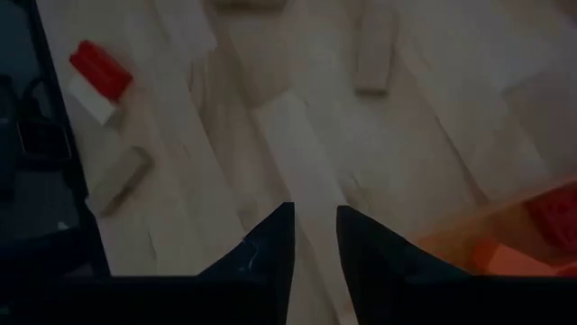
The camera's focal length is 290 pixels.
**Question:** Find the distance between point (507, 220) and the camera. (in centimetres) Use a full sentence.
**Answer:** The distance between the camera and point (507, 220) comes out to 20.8 cm.

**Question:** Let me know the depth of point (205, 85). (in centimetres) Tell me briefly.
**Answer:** Point (205, 85) is at a depth of 28.7 cm.

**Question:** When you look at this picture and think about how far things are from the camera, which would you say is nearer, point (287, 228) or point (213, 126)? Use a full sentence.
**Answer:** Comparing point (287, 228) and point (213, 126), the smaller distance from the camera belongs to point (287, 228).

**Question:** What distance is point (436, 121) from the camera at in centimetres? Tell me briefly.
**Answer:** The range from the camera to point (436, 121) is 22.9 cm.

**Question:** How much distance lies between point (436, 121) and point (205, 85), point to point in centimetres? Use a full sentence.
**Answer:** Measured in 3D, the distance from point (436, 121) to point (205, 85) is 21.2 cm.

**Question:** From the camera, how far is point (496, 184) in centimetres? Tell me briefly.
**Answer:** Judging by eye, point (496, 184) is 21.3 cm from the camera.

